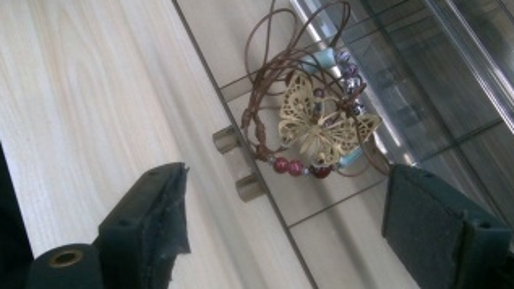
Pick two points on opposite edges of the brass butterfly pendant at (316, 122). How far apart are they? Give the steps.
True size ≈ 4.1 cm
Endpoints: (282, 103), (358, 147)
Size in the image = √((358 − 282)² + (147 − 103)²) = 88 px
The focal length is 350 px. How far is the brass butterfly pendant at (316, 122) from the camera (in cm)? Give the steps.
Depth = focal length × true size ÷ size in the image = 350 × 4.1 ÷ 88 = 16.3 cm
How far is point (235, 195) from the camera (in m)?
0.23
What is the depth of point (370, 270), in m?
0.22
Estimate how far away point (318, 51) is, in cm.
16.7
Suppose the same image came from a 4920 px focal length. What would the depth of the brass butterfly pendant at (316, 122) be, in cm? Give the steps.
Depth = focal length × true size ÷ size in the image = 4920 × 4.1 ÷ 88 = 229.2 cm
